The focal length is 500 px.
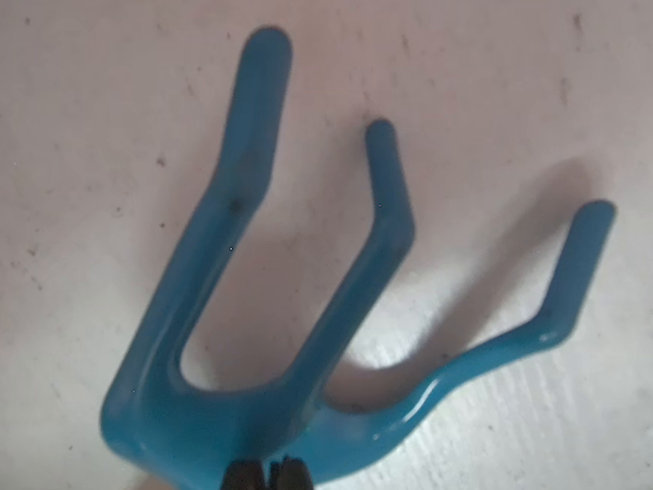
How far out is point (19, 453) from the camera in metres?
0.15

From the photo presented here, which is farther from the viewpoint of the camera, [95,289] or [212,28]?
[95,289]

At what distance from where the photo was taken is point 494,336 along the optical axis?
117 millimetres

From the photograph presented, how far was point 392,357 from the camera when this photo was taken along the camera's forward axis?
12.2cm

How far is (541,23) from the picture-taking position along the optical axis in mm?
94

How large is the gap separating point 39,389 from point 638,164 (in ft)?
0.50

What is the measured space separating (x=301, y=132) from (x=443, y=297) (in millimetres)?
46

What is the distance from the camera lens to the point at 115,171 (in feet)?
0.37

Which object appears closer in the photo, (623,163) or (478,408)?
(623,163)

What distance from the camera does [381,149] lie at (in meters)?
0.10

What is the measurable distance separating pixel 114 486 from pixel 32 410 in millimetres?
31

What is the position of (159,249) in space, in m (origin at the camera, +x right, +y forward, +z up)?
(-0.041, 0.118, -0.001)

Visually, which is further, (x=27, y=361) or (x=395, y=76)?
(x=27, y=361)

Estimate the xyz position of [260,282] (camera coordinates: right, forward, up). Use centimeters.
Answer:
(-1.6, 11.9, -0.8)

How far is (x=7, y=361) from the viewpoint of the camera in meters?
0.13

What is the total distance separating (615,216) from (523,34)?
39 mm

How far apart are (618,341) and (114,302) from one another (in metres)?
0.12

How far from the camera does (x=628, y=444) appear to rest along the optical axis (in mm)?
123

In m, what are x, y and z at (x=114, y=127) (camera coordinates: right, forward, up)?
(-0.048, 0.109, 0.025)

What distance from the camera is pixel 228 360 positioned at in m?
0.13
